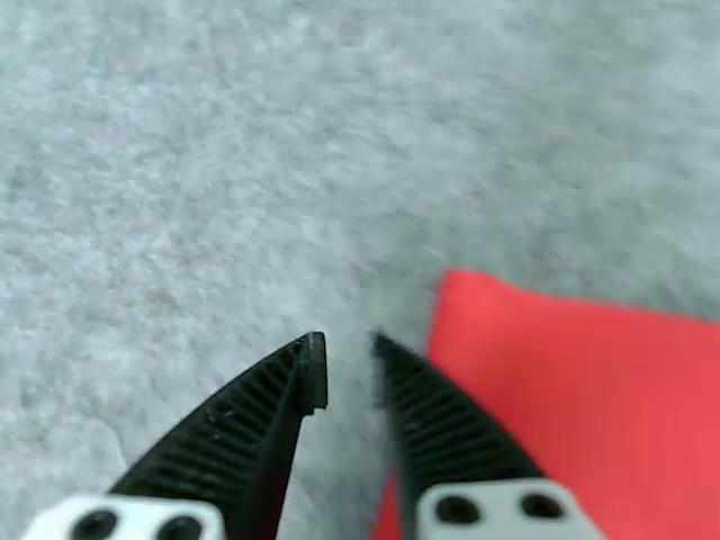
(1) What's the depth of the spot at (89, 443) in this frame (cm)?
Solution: 15.2 cm.
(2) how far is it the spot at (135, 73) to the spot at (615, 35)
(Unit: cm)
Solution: 13.7 cm.
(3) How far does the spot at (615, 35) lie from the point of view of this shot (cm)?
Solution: 14.7 cm.
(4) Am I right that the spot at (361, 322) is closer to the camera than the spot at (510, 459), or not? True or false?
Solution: False.
